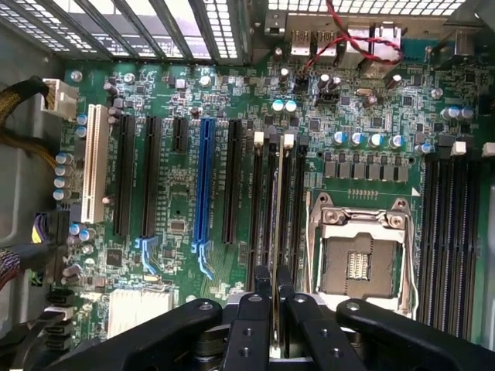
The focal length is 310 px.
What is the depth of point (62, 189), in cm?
22.5
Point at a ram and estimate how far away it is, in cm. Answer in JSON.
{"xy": [274, 224], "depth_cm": 21.6}
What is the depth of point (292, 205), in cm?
22.0
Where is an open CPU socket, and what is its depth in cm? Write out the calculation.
Pixel: (359, 260)
Edge pixels: (320, 251), (413, 258)
Apparent span = √((413 − 320)² + (258 − 251)²) = 93 px
Real span ≈ 6.6 cm
Distance = focal length × real span ÷ apparent span = 310 × 6.6 ÷ 93 = 22.0 cm
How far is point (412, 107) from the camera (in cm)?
22.0
